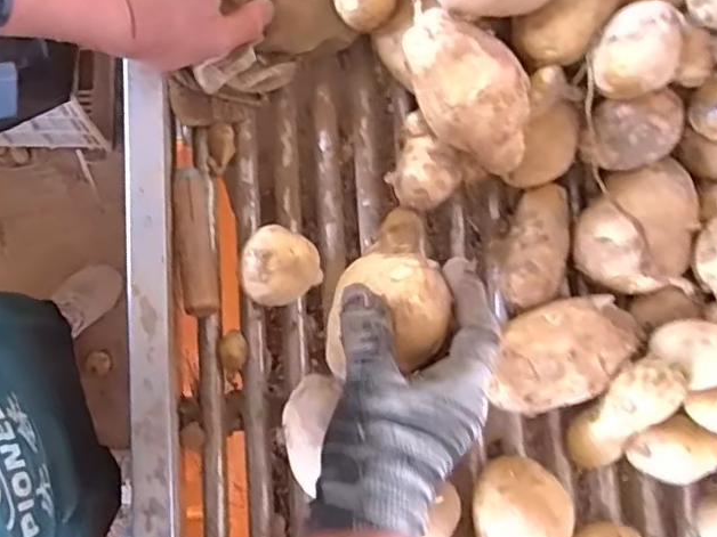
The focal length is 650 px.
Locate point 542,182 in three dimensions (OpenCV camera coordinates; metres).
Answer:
(0.126, -0.060, 0.479)

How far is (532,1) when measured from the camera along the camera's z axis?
1.352 ft

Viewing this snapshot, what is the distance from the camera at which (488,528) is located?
43.2 centimetres

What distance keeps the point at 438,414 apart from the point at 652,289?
8.64 inches

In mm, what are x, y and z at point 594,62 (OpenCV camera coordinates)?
(141, -127, 425)

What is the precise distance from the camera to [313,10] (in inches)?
18.17

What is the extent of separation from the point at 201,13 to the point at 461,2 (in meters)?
0.16

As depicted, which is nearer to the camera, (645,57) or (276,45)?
(645,57)

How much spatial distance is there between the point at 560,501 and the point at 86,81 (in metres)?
1.31

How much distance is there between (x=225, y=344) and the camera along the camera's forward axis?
44.8cm

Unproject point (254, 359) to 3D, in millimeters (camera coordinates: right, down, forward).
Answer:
(-77, 66, 463)

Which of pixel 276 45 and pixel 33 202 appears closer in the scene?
pixel 276 45

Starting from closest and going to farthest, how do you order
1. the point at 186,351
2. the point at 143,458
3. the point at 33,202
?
1. the point at 143,458
2. the point at 186,351
3. the point at 33,202

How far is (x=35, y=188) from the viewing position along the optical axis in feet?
4.16

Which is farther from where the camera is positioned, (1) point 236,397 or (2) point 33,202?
(2) point 33,202

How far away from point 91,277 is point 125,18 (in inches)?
35.64

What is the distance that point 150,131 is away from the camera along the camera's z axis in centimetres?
41.4

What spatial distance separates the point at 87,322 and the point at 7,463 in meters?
0.92

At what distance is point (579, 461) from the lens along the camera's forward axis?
0.47 metres

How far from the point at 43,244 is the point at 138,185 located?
998 millimetres

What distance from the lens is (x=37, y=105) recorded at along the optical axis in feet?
3.08

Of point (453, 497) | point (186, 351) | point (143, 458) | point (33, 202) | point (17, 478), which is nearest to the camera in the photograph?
point (17, 478)

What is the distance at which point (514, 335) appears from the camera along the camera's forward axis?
45.1cm
